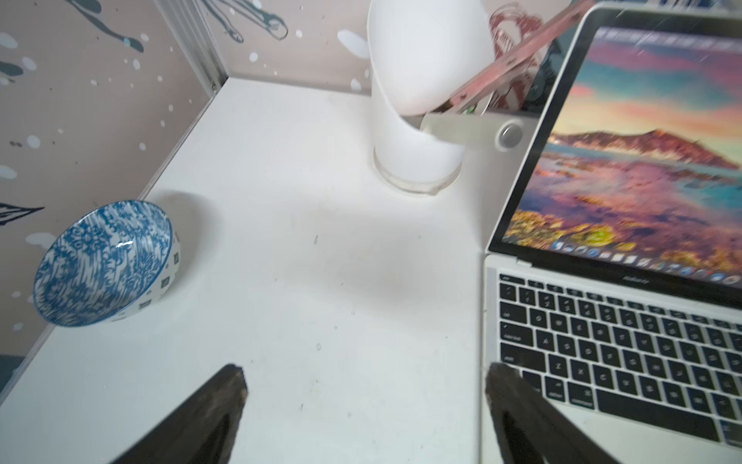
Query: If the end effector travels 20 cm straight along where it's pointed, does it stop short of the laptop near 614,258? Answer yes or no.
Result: no
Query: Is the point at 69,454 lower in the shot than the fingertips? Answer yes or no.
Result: Yes.
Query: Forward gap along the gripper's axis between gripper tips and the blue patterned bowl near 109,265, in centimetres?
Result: The blue patterned bowl near 109,265: 17.0 cm.
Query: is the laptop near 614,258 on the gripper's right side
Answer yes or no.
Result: yes
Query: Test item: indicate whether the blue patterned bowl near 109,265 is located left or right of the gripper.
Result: Going by the photo, left.
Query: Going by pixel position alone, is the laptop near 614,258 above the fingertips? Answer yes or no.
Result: Yes.
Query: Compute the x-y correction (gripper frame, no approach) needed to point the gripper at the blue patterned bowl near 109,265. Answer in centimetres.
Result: Move 27.6 cm to the left and 7.2 cm down.
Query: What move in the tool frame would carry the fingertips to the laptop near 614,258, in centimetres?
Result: Using the gripper's own axes, the move from the fingertips to the laptop near 614,258 is 24.9 cm to the right, 5.7 cm down and 15.8 cm forward.
